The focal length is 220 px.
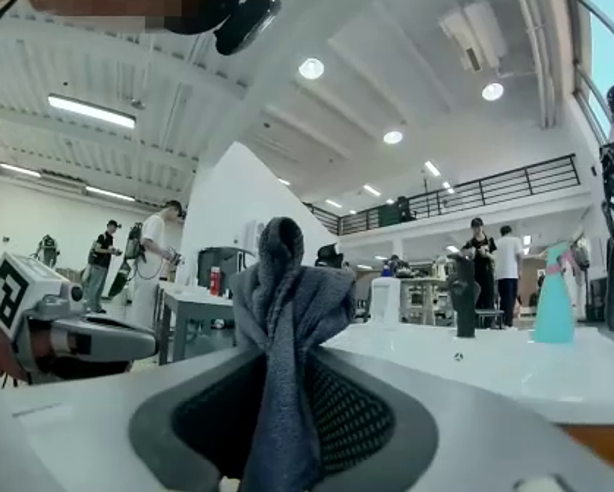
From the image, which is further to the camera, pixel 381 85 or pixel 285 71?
pixel 381 85

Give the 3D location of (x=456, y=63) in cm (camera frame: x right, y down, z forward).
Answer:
(360.9, -423.0, 378.6)

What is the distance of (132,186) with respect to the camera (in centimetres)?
412.8

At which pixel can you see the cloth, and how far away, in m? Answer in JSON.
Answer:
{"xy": [279, 372], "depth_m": 0.096}

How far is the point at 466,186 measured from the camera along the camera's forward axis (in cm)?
525.4

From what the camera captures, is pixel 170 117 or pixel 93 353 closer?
pixel 93 353

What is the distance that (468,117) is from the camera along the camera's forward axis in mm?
4954

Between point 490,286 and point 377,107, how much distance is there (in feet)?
19.041

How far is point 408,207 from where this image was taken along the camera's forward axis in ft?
21.656

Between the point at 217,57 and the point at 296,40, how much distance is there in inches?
33.54

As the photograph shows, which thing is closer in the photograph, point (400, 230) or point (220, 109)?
point (220, 109)

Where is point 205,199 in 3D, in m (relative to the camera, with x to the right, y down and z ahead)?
(-1.645, -0.757, 3.349)

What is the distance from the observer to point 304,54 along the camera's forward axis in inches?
57.47

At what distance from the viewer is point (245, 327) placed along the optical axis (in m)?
0.106

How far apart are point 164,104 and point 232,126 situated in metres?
0.983

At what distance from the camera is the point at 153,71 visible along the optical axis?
1.665 meters

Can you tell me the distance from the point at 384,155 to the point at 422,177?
5.131 feet

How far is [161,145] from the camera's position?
299.7 cm

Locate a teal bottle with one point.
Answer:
[554,300]
